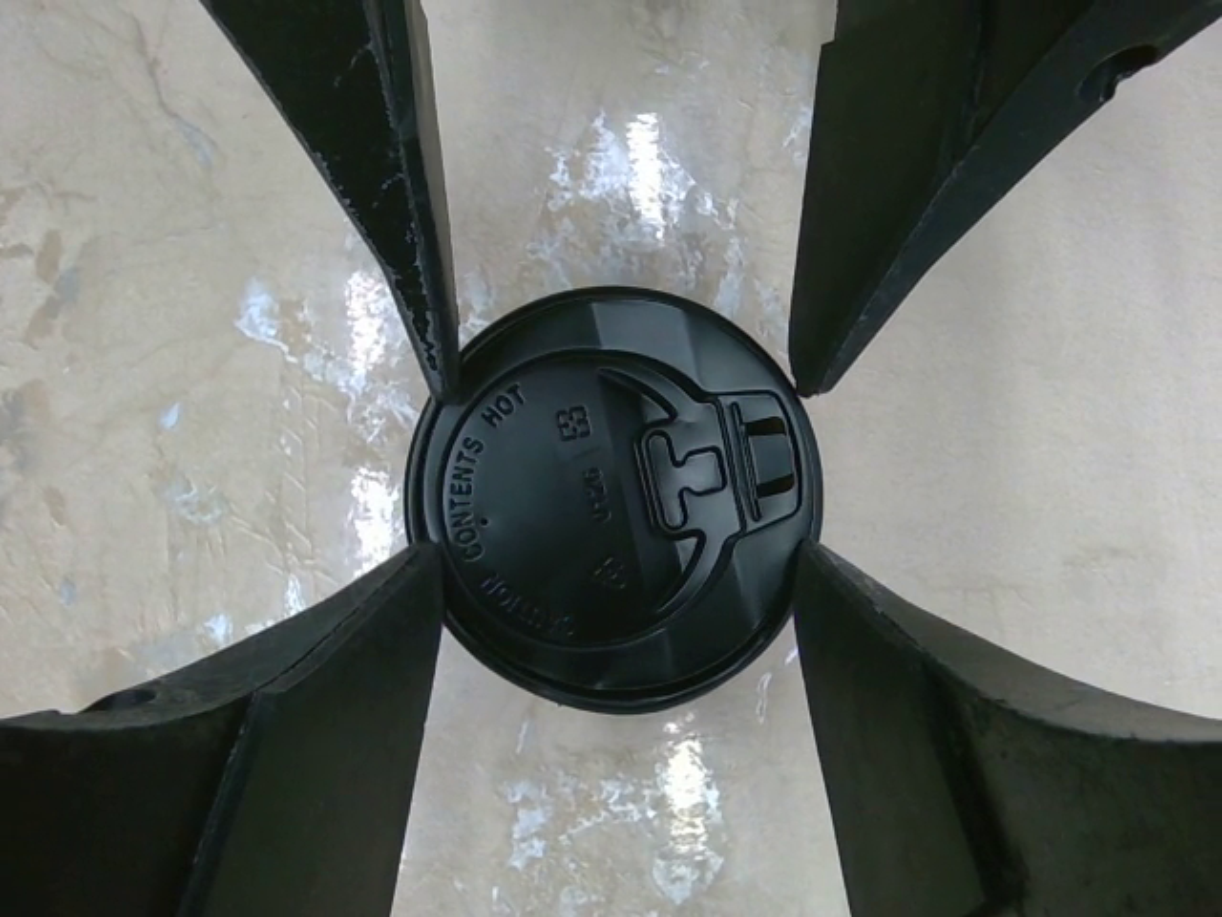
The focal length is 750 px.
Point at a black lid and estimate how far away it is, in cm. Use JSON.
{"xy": [613, 491], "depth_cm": 15.1}
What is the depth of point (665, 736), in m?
0.26
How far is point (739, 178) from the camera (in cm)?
27.9
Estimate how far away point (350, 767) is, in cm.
9.7
